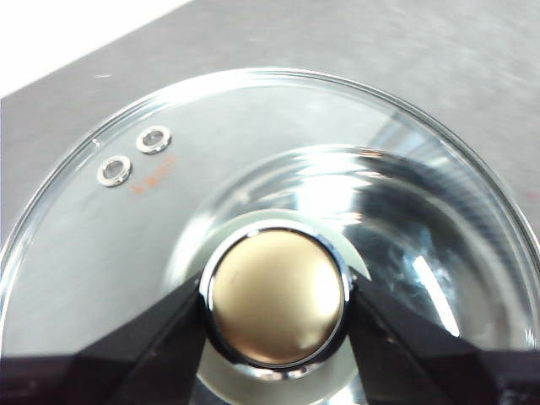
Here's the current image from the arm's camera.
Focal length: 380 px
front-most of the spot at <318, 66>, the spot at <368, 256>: the spot at <368, 256>
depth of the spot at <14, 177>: 47.5 cm
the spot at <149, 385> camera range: 9.9 cm
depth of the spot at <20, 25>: 48.6 cm
